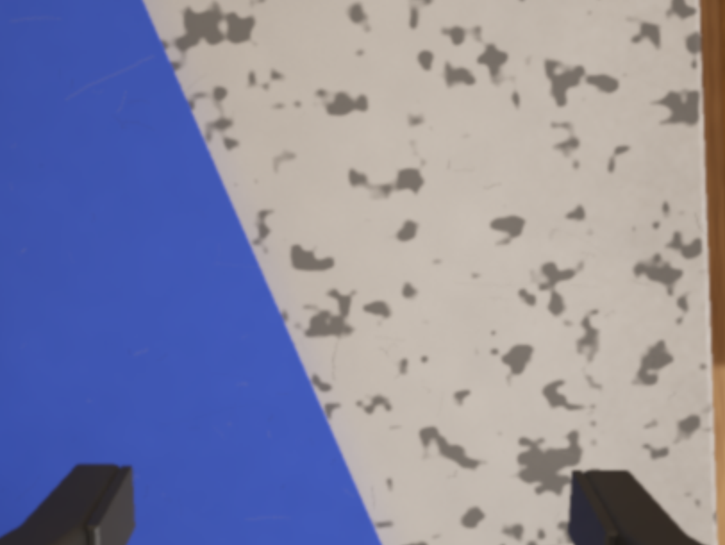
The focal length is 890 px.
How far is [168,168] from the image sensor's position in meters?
0.240

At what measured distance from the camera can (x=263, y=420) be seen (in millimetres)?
257

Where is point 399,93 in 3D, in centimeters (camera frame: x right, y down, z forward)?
(1.0, -4.8, 23.9)

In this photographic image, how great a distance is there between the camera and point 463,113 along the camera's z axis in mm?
241

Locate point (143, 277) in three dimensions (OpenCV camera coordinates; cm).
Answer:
(-6.1, 0.1, 24.7)

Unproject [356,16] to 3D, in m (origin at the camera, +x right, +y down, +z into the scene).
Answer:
(-0.002, -0.067, 0.235)

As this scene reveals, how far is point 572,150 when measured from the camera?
0.243 metres

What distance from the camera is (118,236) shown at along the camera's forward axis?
0.244 metres

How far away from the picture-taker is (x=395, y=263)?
25.0 centimetres

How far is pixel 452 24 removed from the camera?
0.773 feet

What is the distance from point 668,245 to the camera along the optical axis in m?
0.249

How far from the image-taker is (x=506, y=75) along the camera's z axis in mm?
239
